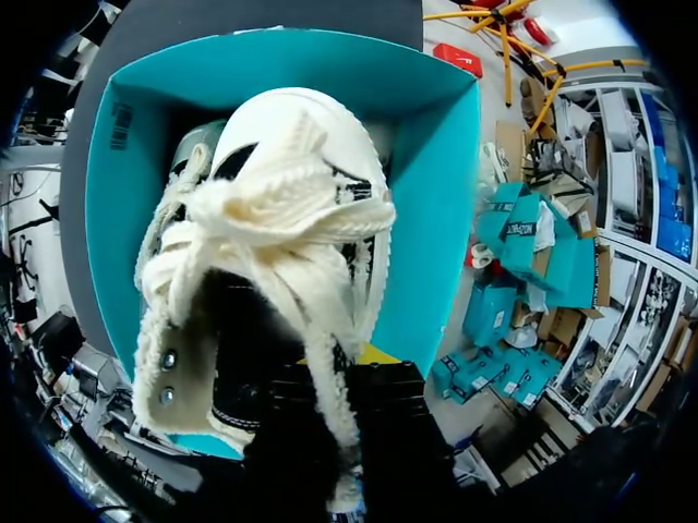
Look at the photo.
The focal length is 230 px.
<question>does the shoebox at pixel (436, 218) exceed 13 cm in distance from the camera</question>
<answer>yep</answer>
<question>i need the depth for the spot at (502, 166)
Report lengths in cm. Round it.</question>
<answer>roughly 104 cm</answer>
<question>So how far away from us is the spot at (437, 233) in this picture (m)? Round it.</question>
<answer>roughly 0.17 m</answer>
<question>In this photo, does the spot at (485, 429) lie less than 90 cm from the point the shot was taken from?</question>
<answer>nope</answer>
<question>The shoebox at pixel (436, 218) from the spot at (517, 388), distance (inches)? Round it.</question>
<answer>roughly 66 in</answer>
